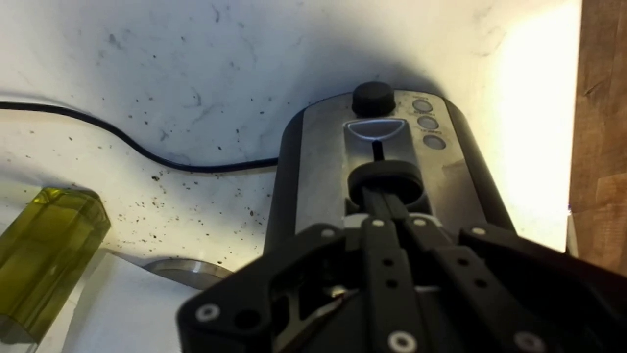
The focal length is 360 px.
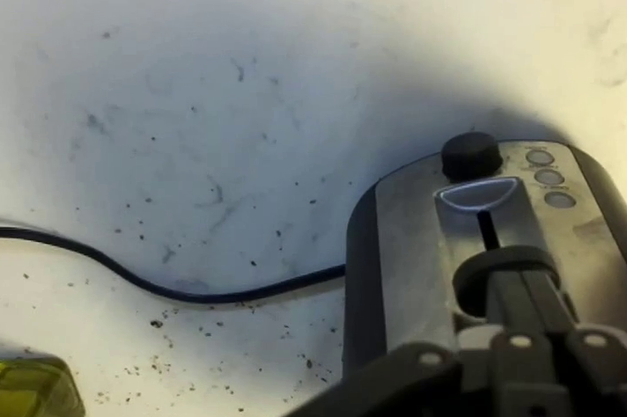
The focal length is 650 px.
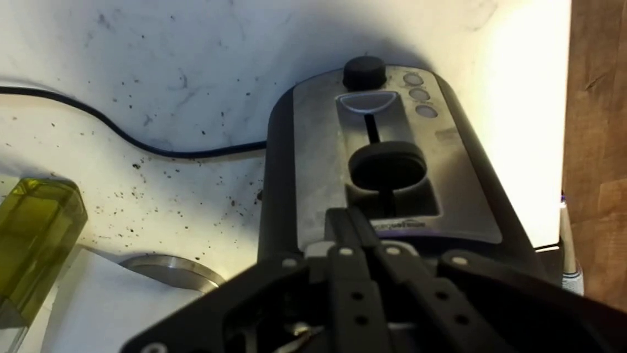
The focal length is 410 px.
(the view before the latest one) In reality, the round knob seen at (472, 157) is 1.1 inches wide.
